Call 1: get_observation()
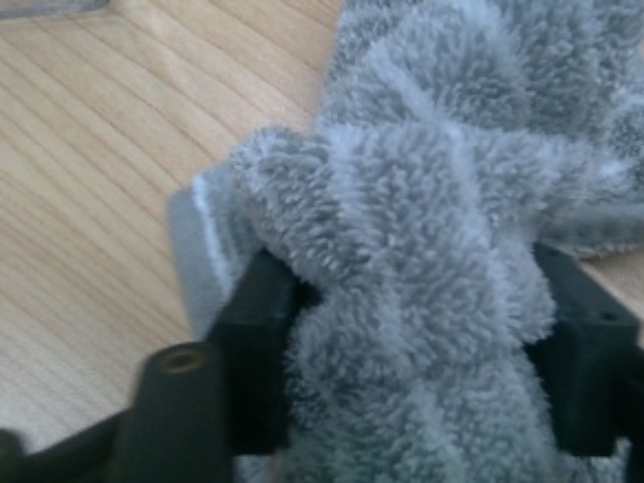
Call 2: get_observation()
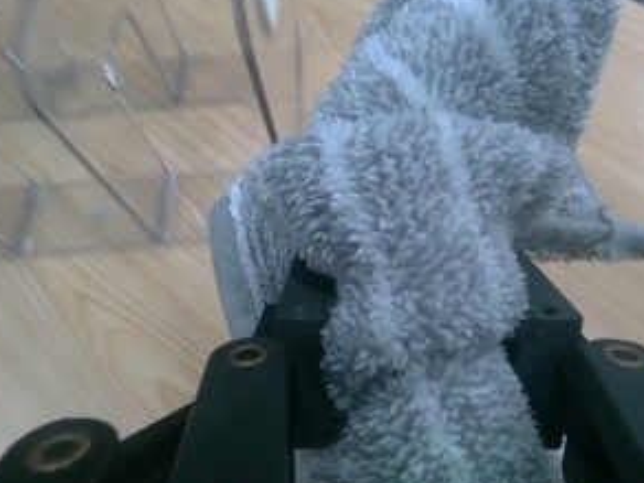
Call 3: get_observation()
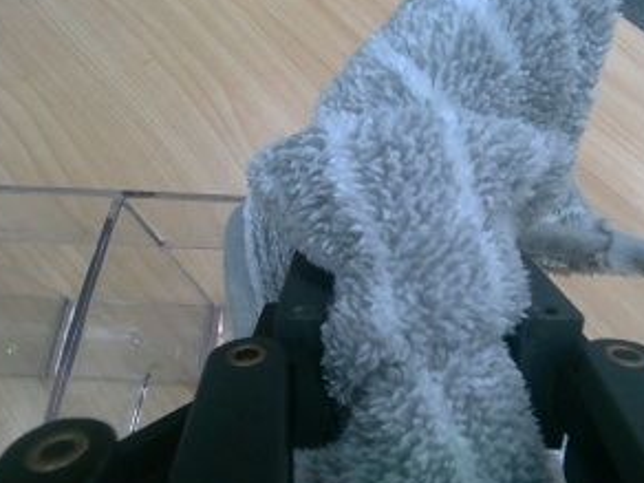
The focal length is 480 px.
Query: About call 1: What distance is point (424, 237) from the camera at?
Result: Roughly 7.4 centimeters
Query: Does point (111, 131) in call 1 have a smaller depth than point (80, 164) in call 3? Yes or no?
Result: Yes
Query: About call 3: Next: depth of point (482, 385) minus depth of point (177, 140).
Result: Roughly -23.8 centimeters
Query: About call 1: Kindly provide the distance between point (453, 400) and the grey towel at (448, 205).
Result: Roughly 3.0 centimeters
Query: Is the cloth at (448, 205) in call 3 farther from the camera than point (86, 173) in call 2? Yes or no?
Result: No
